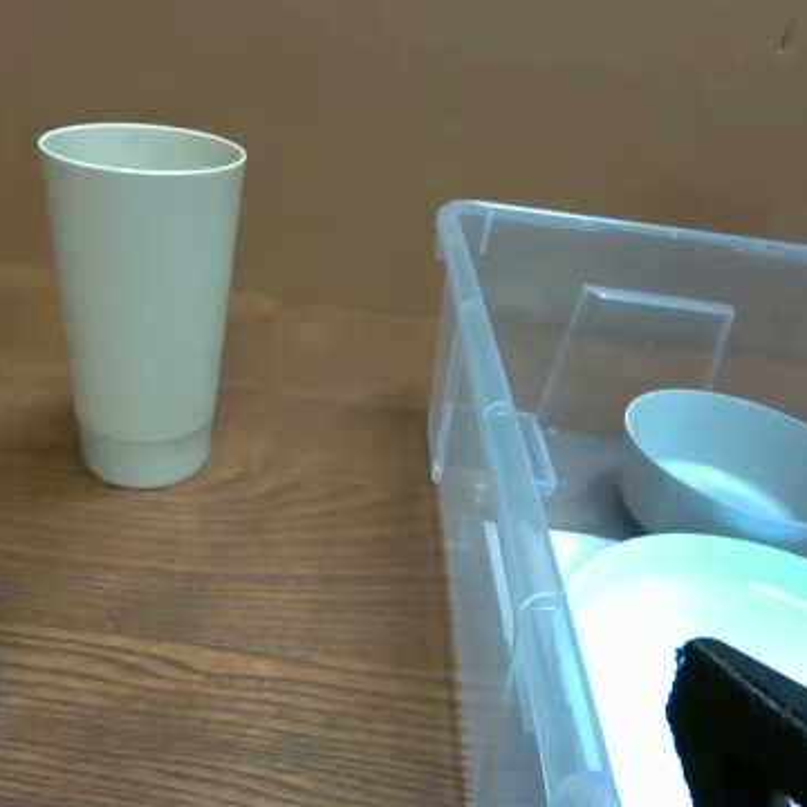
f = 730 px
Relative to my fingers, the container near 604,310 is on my right.
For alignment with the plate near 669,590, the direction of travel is right.
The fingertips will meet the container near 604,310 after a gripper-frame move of 17 cm right, 7 cm down and 34 cm forward.
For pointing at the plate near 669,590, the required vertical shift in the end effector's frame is down.
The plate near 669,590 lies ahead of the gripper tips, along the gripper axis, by 18 cm.
